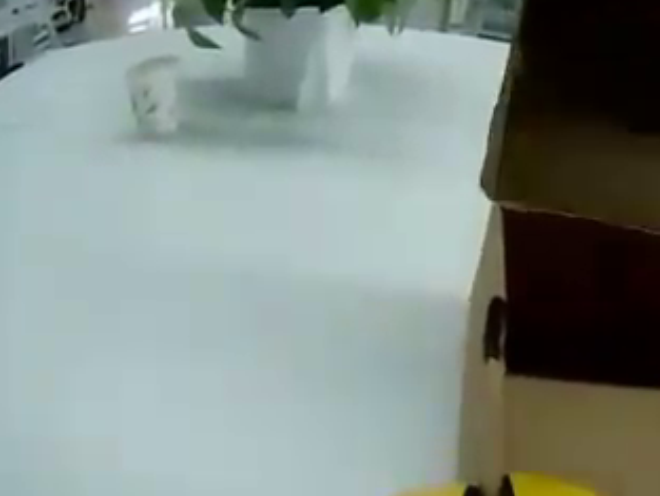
### Depth of the spot at x=559, y=224 from the viewer? Use inches.
7.3 inches

### How far is the table seen at x=144, y=345 from me, looking through this camera? Use inches.
10.2 inches

### Report the depth value at the spot at x=445, y=304. Use inches.
10.6 inches

